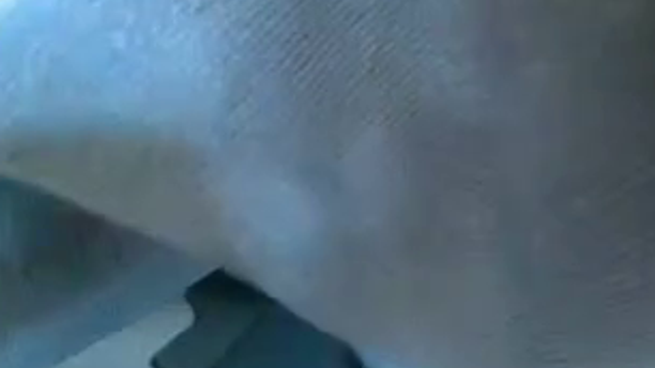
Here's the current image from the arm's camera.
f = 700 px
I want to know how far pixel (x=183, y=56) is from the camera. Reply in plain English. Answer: The camera is 7.1 centimeters from pixel (x=183, y=56).
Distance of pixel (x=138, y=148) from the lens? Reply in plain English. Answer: Estimated at 7.6 centimeters.
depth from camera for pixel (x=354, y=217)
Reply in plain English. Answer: Its depth is about 7.3 centimeters.
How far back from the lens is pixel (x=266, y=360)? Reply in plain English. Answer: 7.7 centimeters from the camera.
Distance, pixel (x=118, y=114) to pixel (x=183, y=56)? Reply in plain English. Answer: approx 1.0 centimeters
